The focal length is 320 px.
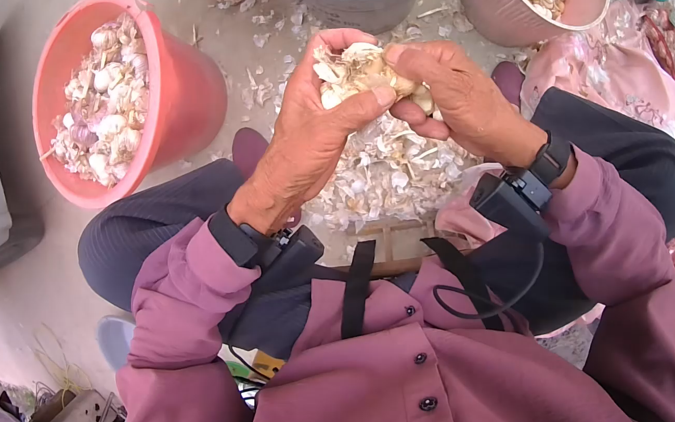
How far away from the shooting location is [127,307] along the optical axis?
0.888 feet

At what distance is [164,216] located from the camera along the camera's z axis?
1.045ft

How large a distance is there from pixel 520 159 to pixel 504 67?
503 millimetres

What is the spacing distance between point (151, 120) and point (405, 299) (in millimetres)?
395

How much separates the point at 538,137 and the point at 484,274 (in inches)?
10.09

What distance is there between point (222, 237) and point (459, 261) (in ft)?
1.08

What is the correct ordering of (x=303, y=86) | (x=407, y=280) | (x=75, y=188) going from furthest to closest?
(x=75, y=188), (x=407, y=280), (x=303, y=86)

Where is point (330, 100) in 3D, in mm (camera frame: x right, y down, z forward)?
(-5, -76, 211)

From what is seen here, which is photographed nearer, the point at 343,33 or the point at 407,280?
the point at 343,33

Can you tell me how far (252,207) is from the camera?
0.780ft

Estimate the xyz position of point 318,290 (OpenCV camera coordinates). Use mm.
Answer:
(-24, 99, 392)

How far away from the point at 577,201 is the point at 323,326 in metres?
0.32

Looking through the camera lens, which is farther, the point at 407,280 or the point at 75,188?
the point at 75,188

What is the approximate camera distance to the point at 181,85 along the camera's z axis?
0.44m

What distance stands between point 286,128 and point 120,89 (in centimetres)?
38.9

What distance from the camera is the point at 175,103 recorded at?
42.7 cm

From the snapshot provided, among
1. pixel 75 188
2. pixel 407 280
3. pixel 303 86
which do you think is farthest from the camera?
pixel 75 188

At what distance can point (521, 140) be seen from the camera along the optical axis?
197 millimetres

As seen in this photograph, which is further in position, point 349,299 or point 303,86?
point 349,299

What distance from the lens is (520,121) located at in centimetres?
19.4

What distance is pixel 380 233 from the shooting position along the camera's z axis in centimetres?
68.9

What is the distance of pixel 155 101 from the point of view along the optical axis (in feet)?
1.18

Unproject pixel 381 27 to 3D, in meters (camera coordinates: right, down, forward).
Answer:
(0.091, -0.368, 0.569)
